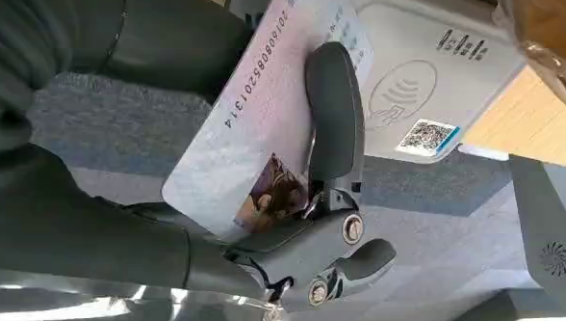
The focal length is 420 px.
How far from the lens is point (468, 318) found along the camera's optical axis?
10.401 ft

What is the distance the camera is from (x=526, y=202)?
1.265 metres

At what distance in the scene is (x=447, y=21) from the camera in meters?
0.149

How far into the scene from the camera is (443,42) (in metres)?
0.156

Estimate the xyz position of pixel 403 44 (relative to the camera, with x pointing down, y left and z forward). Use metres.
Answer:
(-0.045, -0.047, 0.156)

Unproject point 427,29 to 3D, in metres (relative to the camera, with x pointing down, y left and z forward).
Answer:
(-0.050, -0.055, 0.151)

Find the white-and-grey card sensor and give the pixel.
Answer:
[423,54]

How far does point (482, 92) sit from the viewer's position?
0.586 ft

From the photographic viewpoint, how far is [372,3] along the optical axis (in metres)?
0.143

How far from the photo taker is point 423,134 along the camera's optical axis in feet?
0.639

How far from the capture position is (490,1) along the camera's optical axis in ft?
0.507

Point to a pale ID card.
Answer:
[270, 102]
